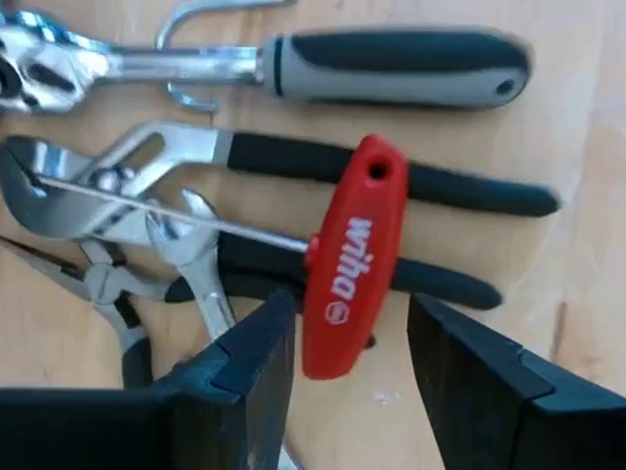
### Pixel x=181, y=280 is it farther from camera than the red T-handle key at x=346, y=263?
yes

